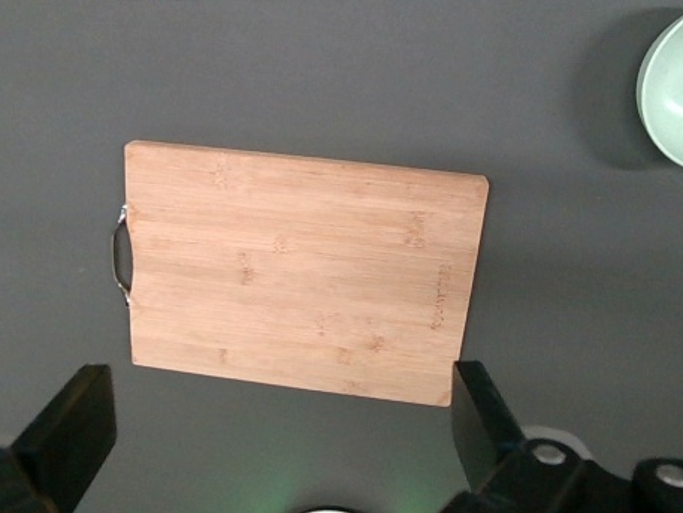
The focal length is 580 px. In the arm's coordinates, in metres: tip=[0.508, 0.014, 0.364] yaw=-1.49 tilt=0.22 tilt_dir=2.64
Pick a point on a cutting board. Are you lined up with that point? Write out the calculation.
Cutting board: pixel (289, 271)
Going straight down, the gripper lands at: (359, 140)
Error right in the picture ~ -0.067 m
Error up in the picture ~ -0.125 m
Picture right, in the arm's axes = (cos(yaw), sin(yaw)) = (cos(-1.49), sin(-1.49)) = (0.081, -0.997)
Picture up, in the arm's axes = (-sin(yaw), cos(yaw)) = (0.997, 0.081)
Move = error right * picture right + error up * picture up = -0.067 * (0.081, -0.997) + (-0.125) * (0.997, 0.081) = (-0.130, 0.057) m
Target = tip + move = (0.508, 0.014) + (-0.130, 0.057) = (0.378, 0.071) m
Distance to move = sqrt((-0.130)**2 + 0.057**2) = 0.142 m
Lined up (within 0.02 m)? 0.142 >= 0.02, so no
